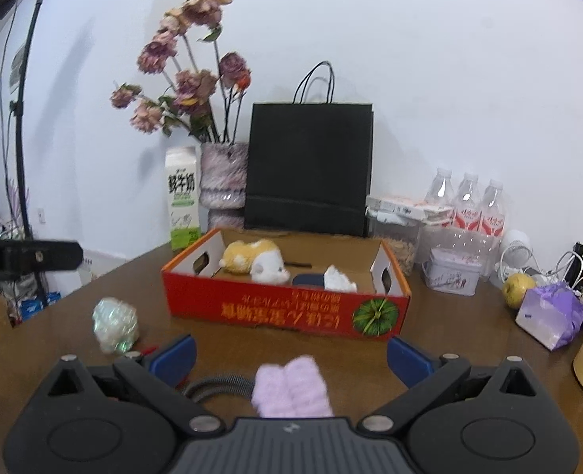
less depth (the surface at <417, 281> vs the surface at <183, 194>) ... the surface at <417, 281>
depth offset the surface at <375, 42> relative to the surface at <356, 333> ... 0.18 metres
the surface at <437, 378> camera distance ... 0.07 metres
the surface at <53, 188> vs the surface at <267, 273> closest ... the surface at <267, 273>
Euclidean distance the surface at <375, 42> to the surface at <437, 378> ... 0.68 metres
